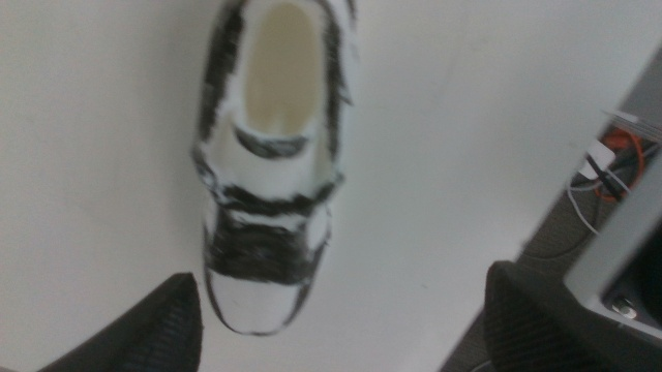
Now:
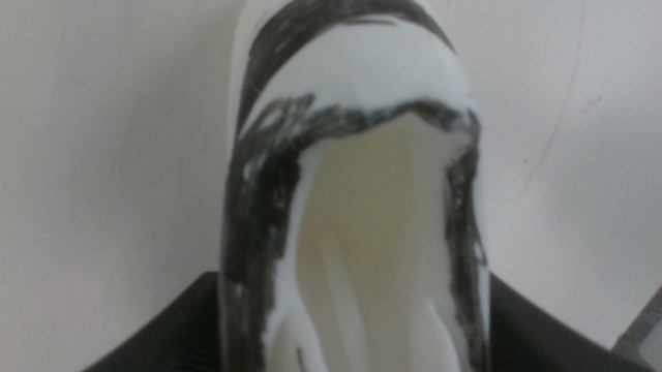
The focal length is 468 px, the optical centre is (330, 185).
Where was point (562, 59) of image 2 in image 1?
[457, 14]
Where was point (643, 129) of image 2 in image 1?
[523, 70]
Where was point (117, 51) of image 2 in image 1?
out of view
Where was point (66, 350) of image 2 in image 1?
[128, 189]
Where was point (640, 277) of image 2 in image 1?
[534, 191]
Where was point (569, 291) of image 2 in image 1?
[477, 195]
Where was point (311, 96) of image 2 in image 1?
out of view
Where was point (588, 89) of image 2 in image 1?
[477, 37]
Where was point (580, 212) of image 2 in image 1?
[480, 130]
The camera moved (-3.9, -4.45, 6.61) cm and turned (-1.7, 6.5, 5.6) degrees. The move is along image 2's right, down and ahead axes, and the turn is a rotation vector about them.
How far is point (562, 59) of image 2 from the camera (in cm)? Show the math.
In image 1: (457, 14)
Lens distortion: small
Without the rotation = (457, 14) rotated by (1.7, -6.5, -5.6) degrees = (385, -7)
Disparity in x = 385 - 562 = -177 px
Pixels from centre = 385 - 330 = 55 px
Depth = (focal length * move right - pixels from centre * move ahead) / disparity = (468 * (-3.9) - 55 * 6.61) / (-177) = (-1825.2 - 363.55) / (-177) = -2188.75 / (-177) = 12.4 cm
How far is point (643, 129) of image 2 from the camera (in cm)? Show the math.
In image 1: (523, 70)
Lens distortion: small
Without the rotation = (523, 70) rotated by (1.7, -6.5, -5.6) degrees = (453, 45)
Disparity in x = 453 - 643 = -190 px
Pixels from centre = 453 - 330 = 123 px
Depth = (focal length * move right - pixels from centre * move ahead) / disparity = (468 * (-3.9) - 123 * 6.61) / (-190) = (-1825.2 - 813.03) / (-190) = -2638.23 / (-190) = 13.9 cm
